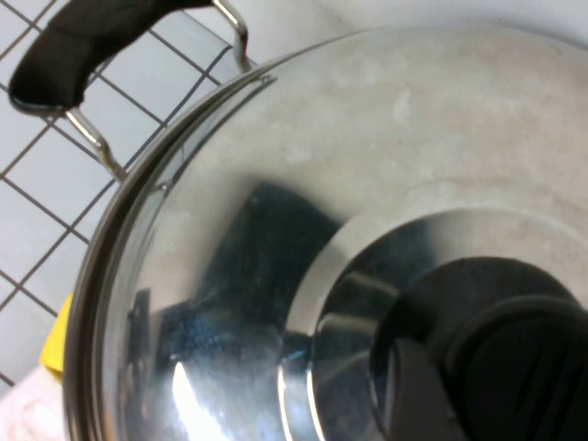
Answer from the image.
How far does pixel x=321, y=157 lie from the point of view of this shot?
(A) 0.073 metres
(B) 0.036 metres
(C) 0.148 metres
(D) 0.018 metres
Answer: C
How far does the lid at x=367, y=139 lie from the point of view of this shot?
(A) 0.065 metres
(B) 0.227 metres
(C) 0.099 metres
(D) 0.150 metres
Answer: D
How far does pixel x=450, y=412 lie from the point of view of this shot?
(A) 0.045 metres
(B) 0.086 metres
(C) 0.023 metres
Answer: B
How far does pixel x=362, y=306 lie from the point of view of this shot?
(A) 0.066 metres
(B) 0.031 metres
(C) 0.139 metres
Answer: C
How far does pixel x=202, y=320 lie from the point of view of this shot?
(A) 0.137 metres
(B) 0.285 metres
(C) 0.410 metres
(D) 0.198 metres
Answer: A
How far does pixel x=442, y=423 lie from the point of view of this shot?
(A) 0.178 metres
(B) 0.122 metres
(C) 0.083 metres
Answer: C
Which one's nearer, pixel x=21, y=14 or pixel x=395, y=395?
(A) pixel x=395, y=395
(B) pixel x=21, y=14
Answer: A
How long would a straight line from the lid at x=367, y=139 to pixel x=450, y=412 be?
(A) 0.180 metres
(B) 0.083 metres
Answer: B
